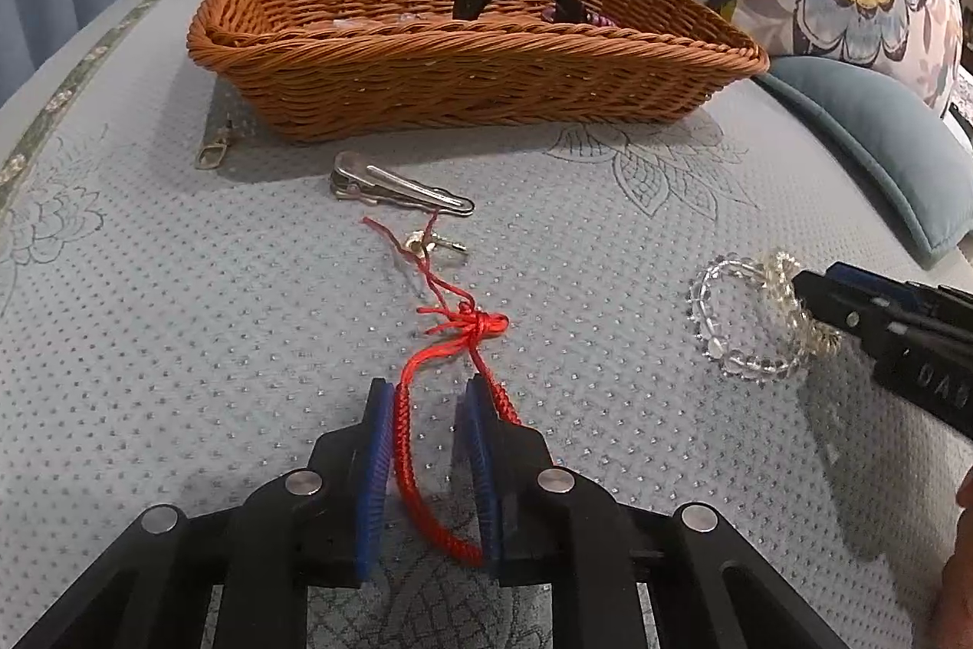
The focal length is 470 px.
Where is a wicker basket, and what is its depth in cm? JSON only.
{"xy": [506, 68], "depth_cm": 17.7}
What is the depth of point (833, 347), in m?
0.141
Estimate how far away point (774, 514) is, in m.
0.104
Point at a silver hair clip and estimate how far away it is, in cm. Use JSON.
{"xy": [353, 179], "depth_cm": 17.1}
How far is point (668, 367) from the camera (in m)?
0.137
